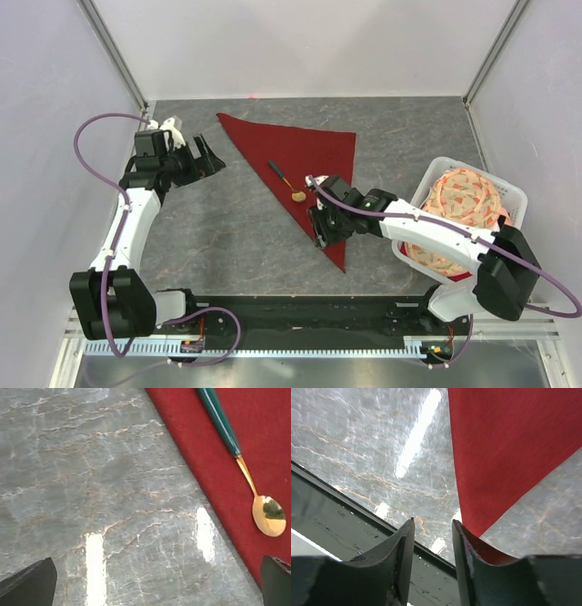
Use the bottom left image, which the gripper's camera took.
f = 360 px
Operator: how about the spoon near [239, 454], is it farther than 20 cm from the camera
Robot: yep
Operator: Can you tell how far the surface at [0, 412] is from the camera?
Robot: about 28.2 cm
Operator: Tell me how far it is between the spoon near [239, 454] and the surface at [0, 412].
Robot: about 22.6 cm
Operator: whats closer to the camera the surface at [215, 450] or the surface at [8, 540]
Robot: the surface at [8, 540]
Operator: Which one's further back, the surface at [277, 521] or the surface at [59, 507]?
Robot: the surface at [277, 521]
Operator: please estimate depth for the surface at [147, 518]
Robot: about 33.8 cm
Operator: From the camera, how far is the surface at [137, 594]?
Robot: about 33.3 cm
